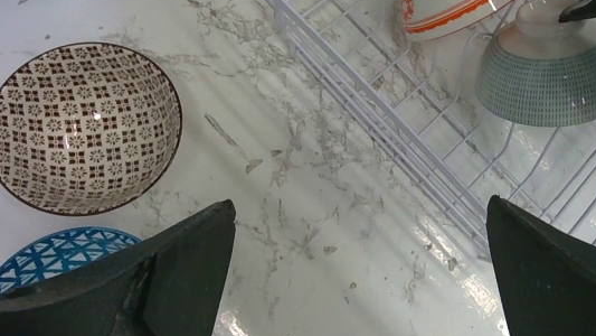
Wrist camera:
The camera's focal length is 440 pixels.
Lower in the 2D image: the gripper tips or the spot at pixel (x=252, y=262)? The spot at pixel (x=252, y=262)
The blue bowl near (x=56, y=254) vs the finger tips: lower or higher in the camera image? Lower
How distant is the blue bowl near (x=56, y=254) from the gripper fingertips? 23.1 centimeters
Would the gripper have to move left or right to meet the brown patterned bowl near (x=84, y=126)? Left
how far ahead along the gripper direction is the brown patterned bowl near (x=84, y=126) 14.3 centimeters
